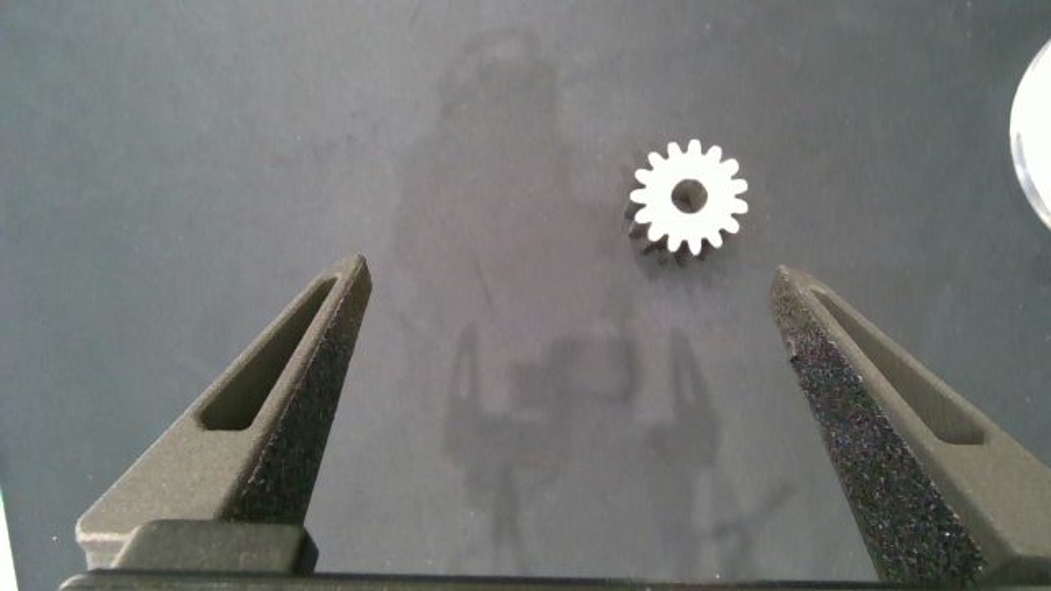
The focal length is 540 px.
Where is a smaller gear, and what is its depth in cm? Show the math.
Position in the image: (677, 214)
Edge pixels: (674, 253), (702, 150)
Apparent size = √((702 − 674)² + (253 − 150)²) = 107 px
Physical size ≈ 4.7 cm
Depth = focal length × physical size / apparent size = 540 × 4.7 / 107 = 23.7 cm
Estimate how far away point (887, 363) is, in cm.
9.5
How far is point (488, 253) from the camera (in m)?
0.27
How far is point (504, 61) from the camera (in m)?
0.28
